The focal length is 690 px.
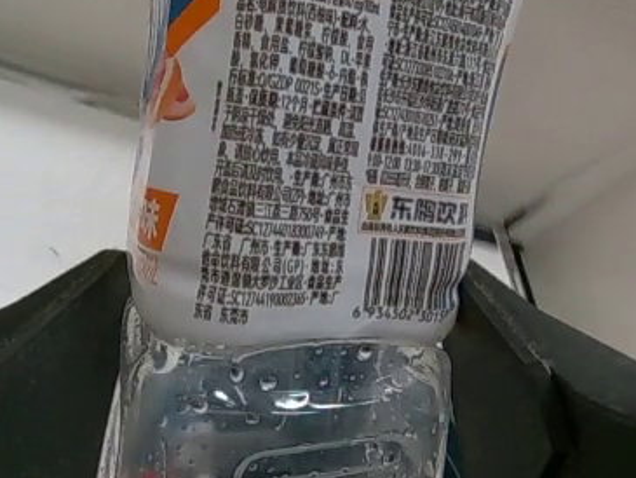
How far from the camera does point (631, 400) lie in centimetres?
7.2

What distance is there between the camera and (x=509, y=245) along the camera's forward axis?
102.5 centimetres

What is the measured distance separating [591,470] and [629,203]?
3.079 feet

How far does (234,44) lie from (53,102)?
605mm

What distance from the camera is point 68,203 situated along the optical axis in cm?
60.0

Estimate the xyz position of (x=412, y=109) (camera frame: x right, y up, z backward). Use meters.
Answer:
(0.015, 0.021, -0.109)

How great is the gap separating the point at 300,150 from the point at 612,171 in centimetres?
91.2

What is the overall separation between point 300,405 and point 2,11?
60.1 centimetres

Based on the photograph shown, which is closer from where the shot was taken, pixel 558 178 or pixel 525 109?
pixel 525 109

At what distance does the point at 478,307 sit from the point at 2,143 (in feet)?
1.887

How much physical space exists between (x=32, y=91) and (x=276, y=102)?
60.7cm

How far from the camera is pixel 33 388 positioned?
0.305 feet

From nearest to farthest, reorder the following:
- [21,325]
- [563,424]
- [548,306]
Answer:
[563,424]
[21,325]
[548,306]

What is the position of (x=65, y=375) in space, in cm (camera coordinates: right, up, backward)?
(-3.8, -2.1, -10.4)

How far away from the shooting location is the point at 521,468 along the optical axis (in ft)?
0.287

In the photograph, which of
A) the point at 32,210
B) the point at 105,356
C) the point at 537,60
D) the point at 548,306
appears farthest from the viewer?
the point at 548,306

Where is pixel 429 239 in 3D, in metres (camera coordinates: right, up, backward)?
(0.019, 0.000, -0.116)

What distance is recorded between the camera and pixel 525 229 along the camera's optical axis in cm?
102.3

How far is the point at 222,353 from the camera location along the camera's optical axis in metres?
0.106

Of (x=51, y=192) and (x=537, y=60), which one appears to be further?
(x=537, y=60)

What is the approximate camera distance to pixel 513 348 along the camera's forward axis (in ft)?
0.304

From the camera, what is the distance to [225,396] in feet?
0.363
